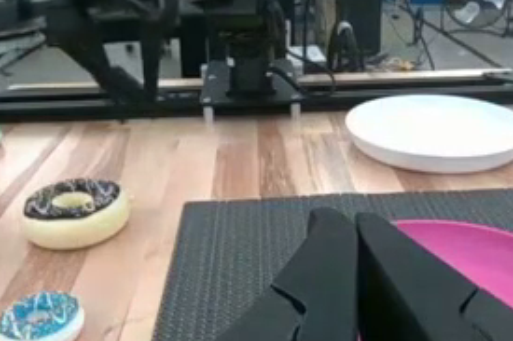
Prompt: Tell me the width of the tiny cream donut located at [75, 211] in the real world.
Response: 7.5 cm

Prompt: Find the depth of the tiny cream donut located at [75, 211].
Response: 46.0 cm

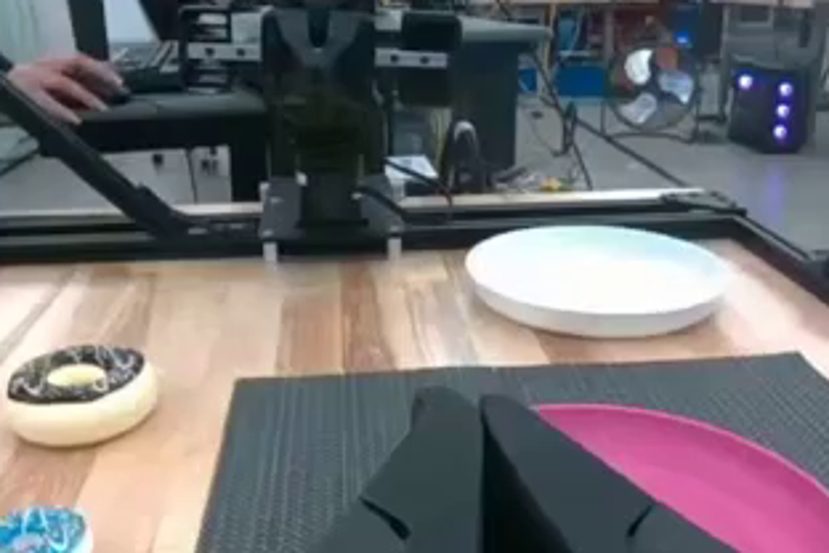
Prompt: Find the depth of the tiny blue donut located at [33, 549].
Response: 35.5 cm

